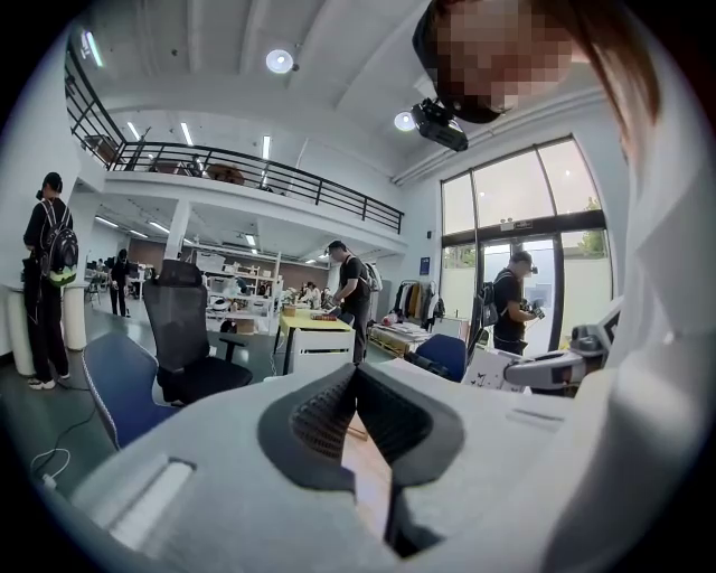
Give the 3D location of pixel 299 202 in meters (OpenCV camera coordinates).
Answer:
(-1.146, -1.598, 3.118)

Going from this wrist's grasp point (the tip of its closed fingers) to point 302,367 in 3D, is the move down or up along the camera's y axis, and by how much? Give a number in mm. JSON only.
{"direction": "down", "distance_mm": 426}

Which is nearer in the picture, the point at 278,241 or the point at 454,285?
the point at 454,285

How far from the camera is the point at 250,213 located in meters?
2.785

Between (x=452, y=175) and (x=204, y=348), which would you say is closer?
(x=204, y=348)

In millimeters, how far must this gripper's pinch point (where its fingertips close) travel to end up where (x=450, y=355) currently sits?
1300

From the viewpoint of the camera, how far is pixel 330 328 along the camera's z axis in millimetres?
1541

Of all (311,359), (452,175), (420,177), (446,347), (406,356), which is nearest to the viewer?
(311,359)

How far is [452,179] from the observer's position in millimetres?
3827

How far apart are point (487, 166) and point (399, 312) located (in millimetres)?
4208

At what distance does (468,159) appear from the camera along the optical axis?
3.136 m

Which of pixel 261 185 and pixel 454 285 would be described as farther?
pixel 454 285

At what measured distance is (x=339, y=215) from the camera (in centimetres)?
361.2

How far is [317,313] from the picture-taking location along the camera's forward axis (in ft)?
6.197

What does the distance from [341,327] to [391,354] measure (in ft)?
5.822

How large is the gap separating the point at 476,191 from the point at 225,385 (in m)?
5.188

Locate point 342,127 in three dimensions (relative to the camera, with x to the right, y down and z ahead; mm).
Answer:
(-375, -4313, 3727)

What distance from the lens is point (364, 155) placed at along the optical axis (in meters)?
4.224

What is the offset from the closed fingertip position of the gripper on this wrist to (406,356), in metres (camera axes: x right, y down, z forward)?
(0.417, 0.583, 1.217)

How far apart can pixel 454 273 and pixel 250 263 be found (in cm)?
739.0

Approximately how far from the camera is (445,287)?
12.508ft

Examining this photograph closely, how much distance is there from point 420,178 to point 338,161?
2.476 metres

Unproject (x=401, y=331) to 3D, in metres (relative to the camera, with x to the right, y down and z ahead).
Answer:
(0.837, 0.947, 3.031)

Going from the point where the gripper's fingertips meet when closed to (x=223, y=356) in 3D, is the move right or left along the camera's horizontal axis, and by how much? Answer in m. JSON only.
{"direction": "left", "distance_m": 1.813}

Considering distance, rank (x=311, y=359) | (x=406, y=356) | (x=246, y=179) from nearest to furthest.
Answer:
(x=311, y=359), (x=406, y=356), (x=246, y=179)

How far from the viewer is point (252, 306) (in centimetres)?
290.8

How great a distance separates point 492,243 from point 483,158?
2134mm
